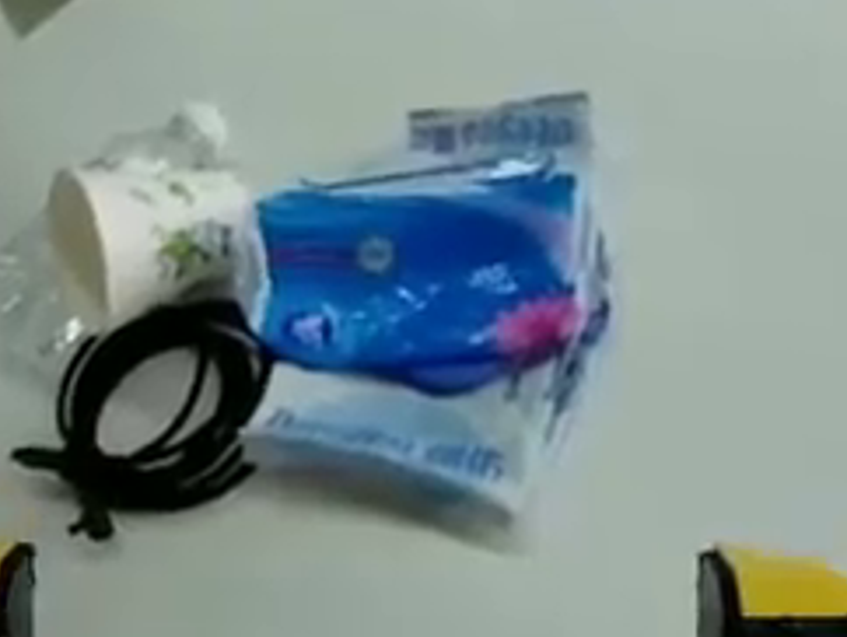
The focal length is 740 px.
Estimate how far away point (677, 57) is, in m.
0.404
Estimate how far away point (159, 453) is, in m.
0.279
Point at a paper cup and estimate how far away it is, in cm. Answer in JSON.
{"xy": [138, 236], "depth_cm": 30.1}
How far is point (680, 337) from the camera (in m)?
0.269
